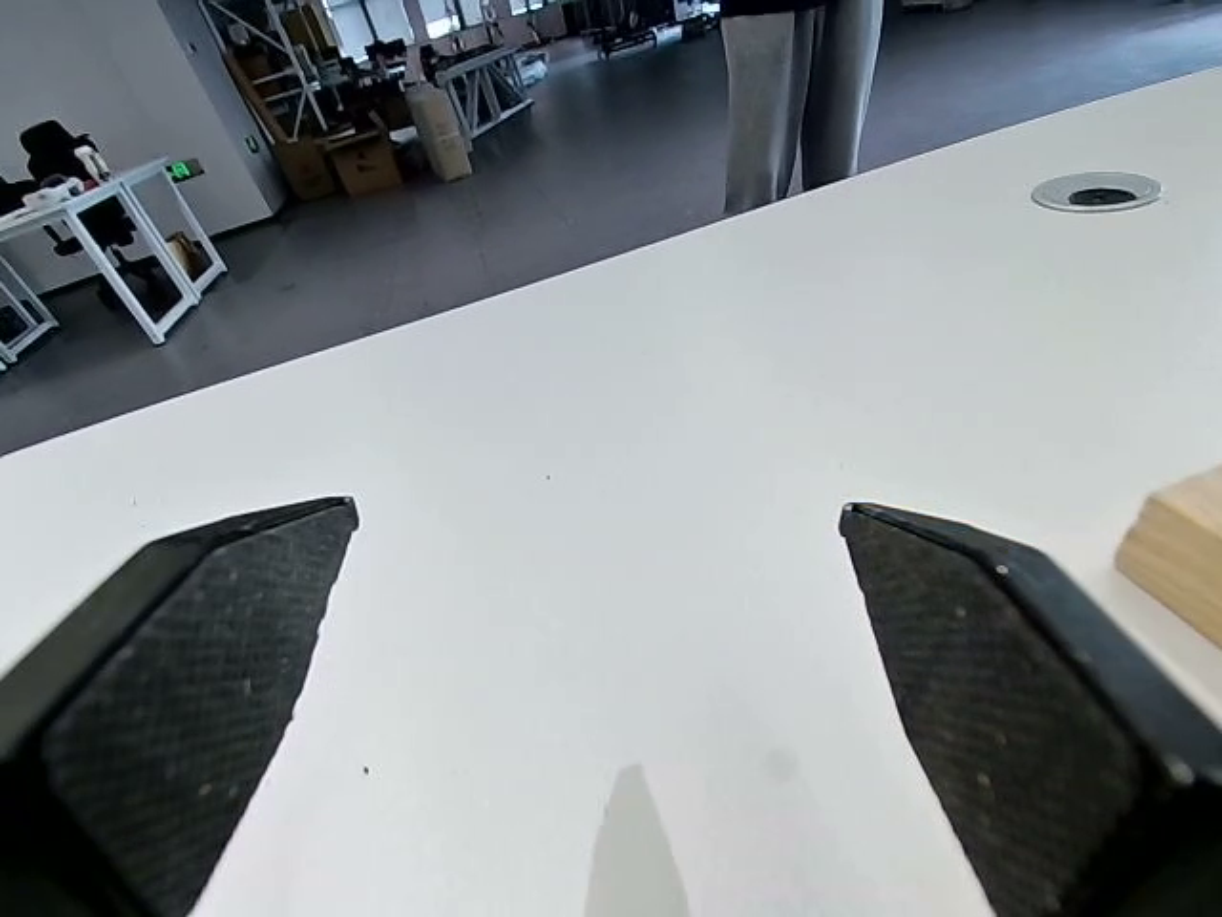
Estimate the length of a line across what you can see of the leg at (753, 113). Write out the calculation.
Physical size ≈ 12.4 cm
Endpoints: (730, 114), (791, 112)
Size in the image = √((791 - 730)² + (114 - 112)²) = 61 px
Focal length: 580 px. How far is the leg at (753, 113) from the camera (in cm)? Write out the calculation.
Depth = focal length × physical size / size in the image = 580 × 12.4 / 61 = 117.9 cm
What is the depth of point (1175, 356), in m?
0.207
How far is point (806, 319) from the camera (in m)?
0.281
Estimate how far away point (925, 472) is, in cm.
19.2
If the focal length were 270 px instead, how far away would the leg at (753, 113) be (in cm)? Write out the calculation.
Depth = focal length × physical size / size in the image = 270 × 12.4 / 61 = 54.9 cm
